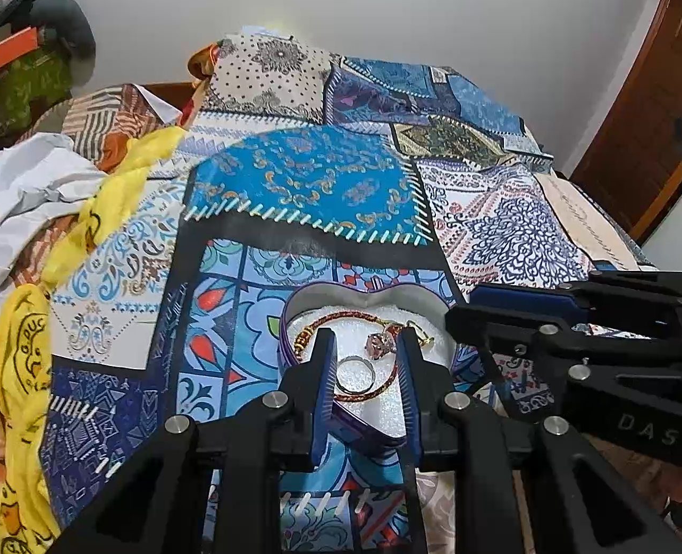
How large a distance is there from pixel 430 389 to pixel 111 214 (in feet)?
1.204

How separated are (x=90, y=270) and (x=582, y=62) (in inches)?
91.02

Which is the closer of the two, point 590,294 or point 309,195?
point 590,294

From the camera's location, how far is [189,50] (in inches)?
42.05

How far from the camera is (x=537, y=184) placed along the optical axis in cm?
33.6

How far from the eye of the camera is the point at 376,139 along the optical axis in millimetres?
446

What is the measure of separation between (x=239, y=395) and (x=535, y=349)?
0.489 feet

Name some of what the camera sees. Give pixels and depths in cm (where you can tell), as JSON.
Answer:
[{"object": "silver ring", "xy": [356, 373]}, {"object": "heart-shaped tin", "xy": [310, 297], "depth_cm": 18.6}, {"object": "beaded bangle", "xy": [347, 314]}]

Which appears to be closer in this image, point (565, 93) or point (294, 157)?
point (294, 157)

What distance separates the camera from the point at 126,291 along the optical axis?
0.215 metres

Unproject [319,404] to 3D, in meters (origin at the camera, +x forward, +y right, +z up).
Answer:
(0.085, -0.006, -0.035)

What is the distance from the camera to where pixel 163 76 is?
1125 mm

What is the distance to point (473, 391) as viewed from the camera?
17.0 centimetres

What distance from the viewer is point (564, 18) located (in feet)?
3.335

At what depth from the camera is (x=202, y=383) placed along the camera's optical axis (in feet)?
0.555

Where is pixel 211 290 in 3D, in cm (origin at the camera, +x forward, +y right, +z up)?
(20.4, -8.5, -1.0)

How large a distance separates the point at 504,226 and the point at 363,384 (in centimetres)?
20.6
